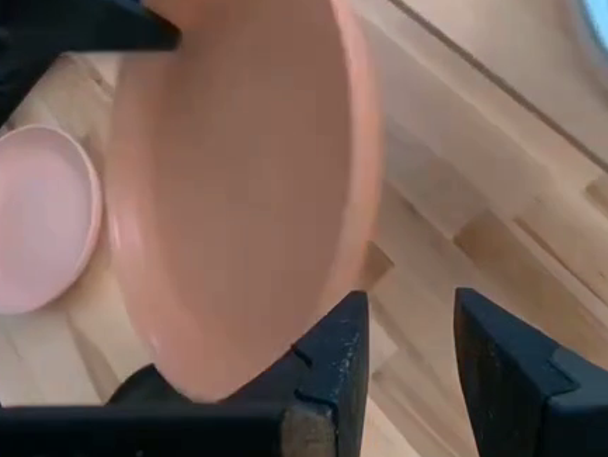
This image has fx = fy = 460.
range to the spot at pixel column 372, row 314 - 14 in
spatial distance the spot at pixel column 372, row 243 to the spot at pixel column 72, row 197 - 13 in
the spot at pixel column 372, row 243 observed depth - 15 in
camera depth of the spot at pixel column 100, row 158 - 20 in
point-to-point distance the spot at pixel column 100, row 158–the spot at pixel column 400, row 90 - 13 in
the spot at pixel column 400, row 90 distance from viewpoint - 15 in
